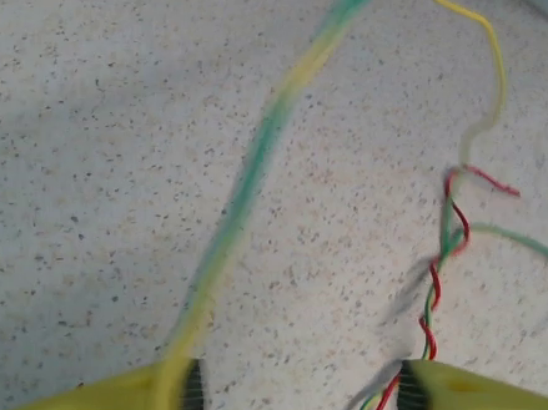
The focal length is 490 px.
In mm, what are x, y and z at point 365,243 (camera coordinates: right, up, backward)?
(52, -22, -275)

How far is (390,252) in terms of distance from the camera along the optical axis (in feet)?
0.896

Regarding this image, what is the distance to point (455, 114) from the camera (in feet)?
1.120

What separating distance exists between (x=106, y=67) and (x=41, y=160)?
0.082 metres

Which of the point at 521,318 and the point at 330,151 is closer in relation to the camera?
the point at 521,318

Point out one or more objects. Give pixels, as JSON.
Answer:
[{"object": "cable", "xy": [257, 170]}]

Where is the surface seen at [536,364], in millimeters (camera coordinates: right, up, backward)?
(137, -83, -246)

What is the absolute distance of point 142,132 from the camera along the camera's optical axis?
0.299 meters

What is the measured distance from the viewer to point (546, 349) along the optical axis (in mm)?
251

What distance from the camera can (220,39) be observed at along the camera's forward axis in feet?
1.161

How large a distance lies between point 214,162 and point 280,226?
0.057m

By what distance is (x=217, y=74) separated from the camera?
0.334 m

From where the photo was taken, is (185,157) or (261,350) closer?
(261,350)

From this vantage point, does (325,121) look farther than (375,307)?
Yes

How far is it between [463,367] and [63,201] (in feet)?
0.748

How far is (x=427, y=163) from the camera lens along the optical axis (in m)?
0.313

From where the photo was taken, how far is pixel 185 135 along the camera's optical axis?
302 mm

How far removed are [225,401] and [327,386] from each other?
0.159 feet
